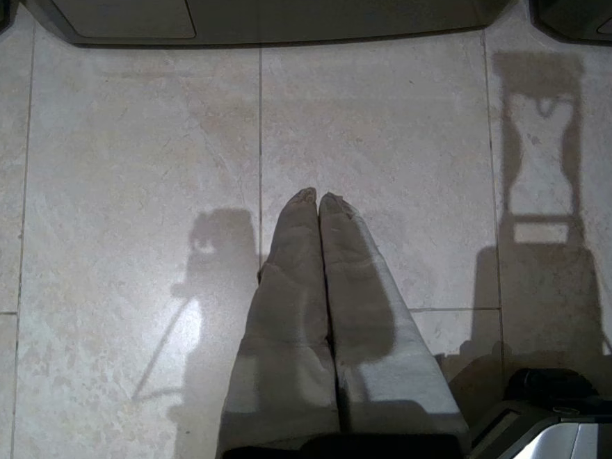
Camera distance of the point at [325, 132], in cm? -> 66.1
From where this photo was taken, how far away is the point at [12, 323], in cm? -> 60.1
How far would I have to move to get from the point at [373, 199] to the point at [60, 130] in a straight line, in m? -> 0.456
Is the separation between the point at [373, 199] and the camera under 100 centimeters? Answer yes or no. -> yes
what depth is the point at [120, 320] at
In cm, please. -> 61.1
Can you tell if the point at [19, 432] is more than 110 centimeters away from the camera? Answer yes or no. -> no
